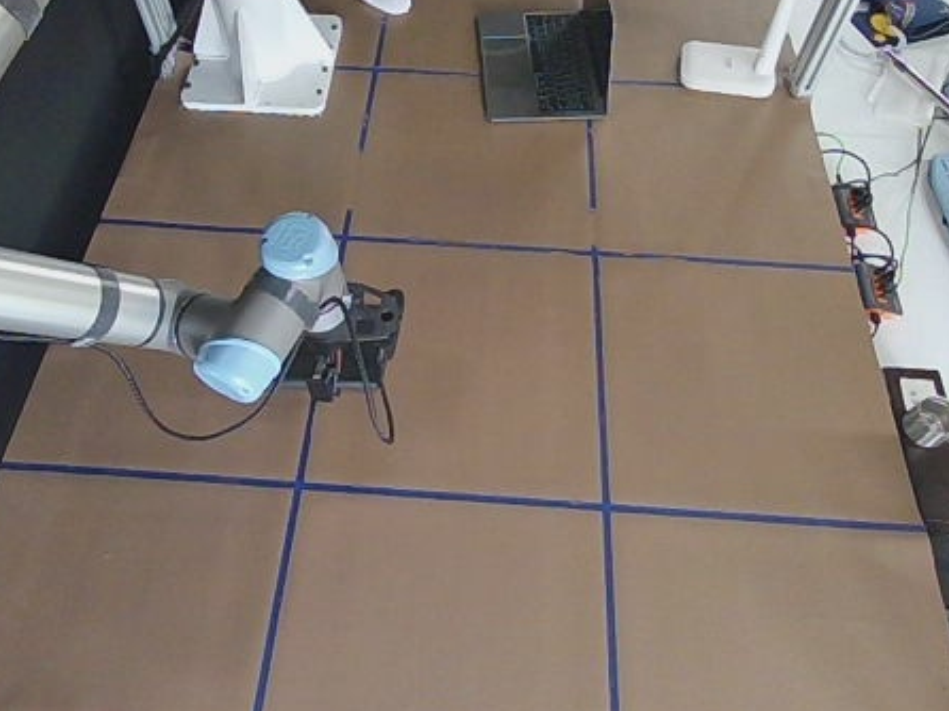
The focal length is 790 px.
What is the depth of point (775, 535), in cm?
98.6
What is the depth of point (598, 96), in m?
1.429
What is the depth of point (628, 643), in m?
0.915
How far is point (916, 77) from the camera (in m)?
1.599
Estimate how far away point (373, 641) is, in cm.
91.7
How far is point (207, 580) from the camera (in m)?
0.957
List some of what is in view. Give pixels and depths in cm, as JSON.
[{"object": "grey laptop", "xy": [558, 62], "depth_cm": 149.3}, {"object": "blue space pattern pouch", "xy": [896, 5], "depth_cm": 171.9}, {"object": "white desk lamp", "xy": [705, 69], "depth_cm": 145.3}, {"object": "metal cup", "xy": [935, 420], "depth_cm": 109.2}, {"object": "orange electronics boards", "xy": [877, 277], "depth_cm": 128.7}]
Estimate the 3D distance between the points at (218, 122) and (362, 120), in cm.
25.8
